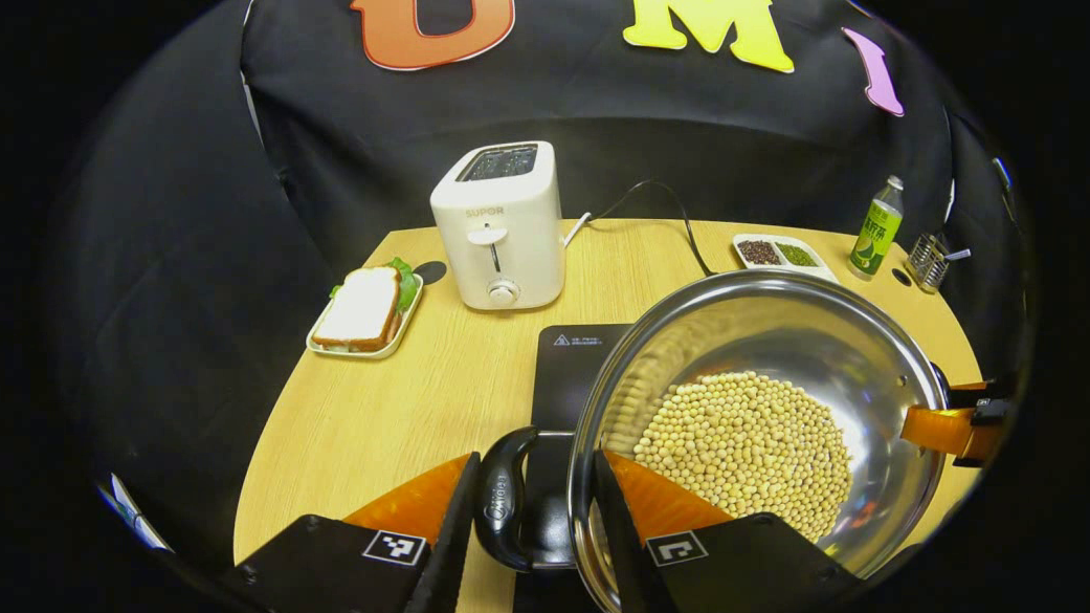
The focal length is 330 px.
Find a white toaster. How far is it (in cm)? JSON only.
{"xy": [495, 196], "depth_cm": 26.8}
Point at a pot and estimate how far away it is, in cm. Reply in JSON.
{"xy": [765, 322], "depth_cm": 18.7}
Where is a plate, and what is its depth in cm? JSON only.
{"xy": [333, 353], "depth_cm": 32.1}
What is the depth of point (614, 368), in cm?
15.1
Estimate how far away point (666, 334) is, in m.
0.17
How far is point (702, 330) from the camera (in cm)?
18.6
